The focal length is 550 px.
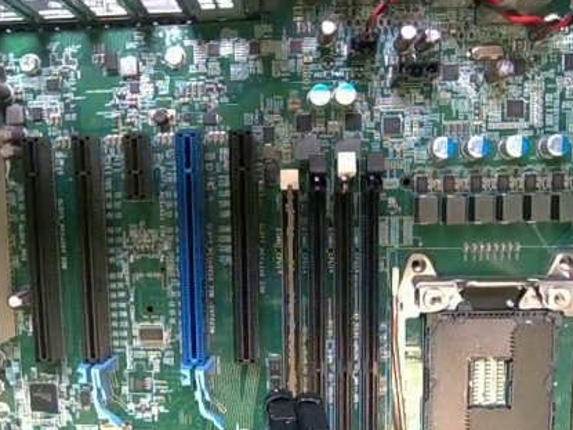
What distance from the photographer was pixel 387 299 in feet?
0.703

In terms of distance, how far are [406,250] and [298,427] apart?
0.339 feet

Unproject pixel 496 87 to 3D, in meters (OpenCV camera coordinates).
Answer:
(0.079, -0.048, 0.214)

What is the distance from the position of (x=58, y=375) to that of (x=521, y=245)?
7.62 inches

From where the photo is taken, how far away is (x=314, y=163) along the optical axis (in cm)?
19.6

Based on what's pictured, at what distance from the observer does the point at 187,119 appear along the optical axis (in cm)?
21.3

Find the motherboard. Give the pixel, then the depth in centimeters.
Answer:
(151, 192), 21.2 centimeters

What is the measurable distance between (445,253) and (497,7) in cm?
8.9

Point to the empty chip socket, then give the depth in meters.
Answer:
[490,378], 0.216 meters

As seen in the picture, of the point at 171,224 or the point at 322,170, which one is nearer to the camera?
the point at 322,170

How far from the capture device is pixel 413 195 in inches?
8.45

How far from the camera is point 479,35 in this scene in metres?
0.214

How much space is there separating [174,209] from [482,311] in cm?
12.7

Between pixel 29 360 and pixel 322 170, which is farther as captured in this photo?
pixel 29 360

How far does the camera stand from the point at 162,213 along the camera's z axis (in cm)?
21.5

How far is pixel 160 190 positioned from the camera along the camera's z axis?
215 millimetres

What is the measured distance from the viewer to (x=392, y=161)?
215mm

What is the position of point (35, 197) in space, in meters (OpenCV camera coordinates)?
(-0.098, -0.007, 0.207)
